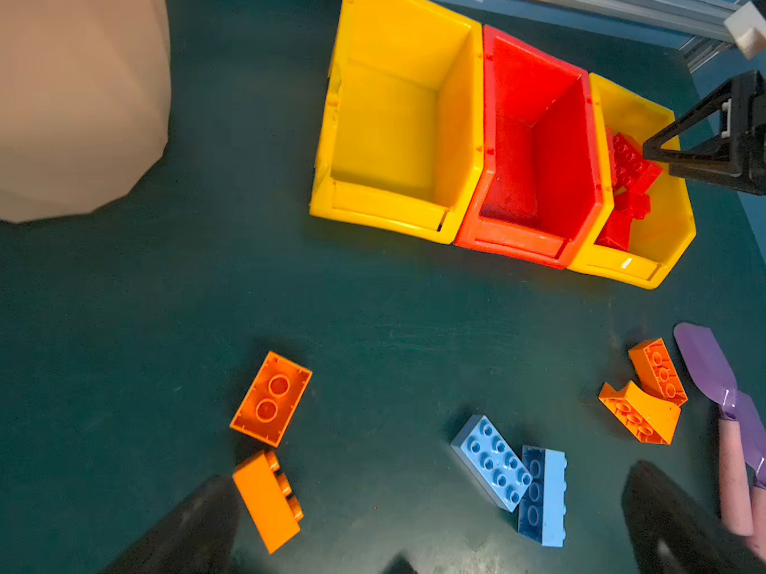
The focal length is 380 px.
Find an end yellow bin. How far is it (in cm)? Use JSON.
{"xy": [399, 160], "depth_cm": 35.4}
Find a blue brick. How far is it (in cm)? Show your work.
Location: (479, 444)
Opposite edges: (475, 477), (511, 449)
Apparent size = sqrt((511 - 475)^2 + (477 - 449)^2) = 46 px
Real size ≈ 3.6 cm
Distance from the camera = focal length * real size / apparent size = 380 * 3.6 / 46 = 29.7 cm
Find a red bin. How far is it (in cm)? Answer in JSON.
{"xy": [536, 205], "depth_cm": 40.2}
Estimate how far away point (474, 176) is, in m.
0.293
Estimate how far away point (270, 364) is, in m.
0.261
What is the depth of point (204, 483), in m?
0.242
